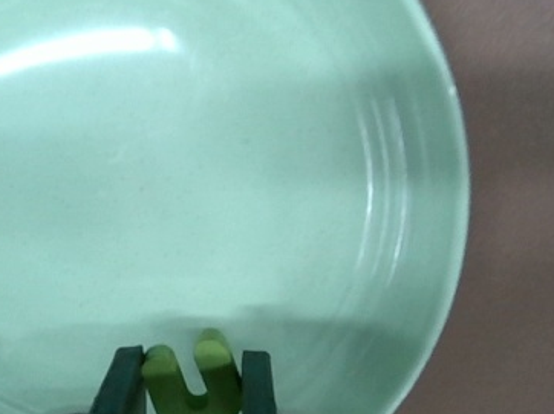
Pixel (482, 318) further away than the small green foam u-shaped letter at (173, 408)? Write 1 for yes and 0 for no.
1

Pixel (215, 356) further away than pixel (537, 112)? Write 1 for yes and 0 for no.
0

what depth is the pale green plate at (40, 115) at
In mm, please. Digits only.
168

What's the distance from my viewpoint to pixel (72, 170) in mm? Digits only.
172

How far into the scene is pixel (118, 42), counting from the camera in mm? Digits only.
163

